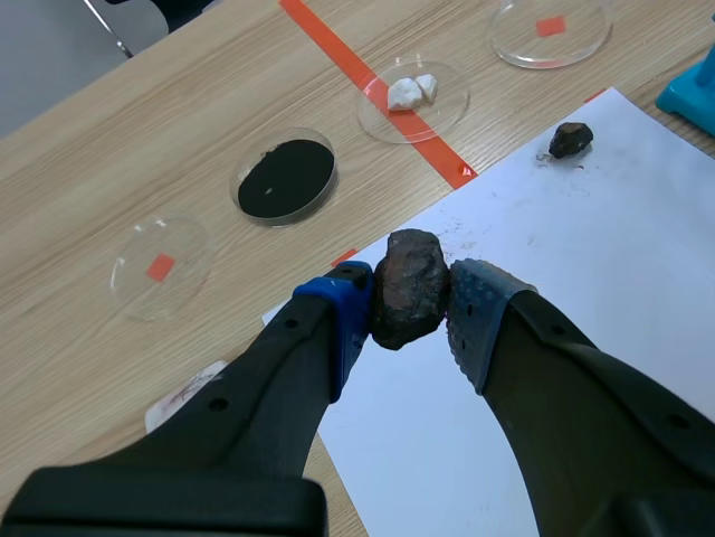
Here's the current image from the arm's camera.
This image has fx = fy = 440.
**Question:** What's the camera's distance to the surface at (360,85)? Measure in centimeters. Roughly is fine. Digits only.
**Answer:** 38

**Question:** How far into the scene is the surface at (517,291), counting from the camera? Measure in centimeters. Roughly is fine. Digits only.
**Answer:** 11

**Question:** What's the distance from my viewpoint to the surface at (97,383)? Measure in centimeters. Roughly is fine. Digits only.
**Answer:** 31

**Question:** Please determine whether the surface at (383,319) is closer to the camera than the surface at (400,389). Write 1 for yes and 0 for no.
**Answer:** 1

